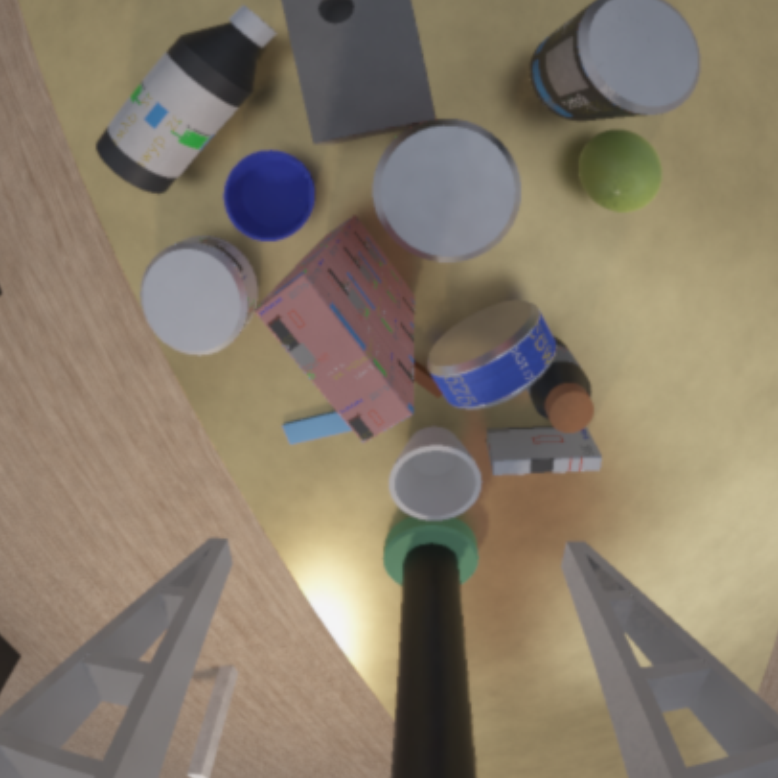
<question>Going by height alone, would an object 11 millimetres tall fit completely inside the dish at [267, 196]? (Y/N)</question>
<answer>Y</answer>
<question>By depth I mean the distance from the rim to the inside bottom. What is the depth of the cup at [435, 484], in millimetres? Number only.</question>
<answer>42</answer>
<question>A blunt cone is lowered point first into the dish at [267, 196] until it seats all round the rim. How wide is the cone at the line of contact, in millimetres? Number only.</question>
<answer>58</answer>
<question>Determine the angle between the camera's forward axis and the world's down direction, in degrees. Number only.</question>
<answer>26</answer>
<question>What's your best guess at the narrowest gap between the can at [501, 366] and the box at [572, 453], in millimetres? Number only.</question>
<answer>58</answer>
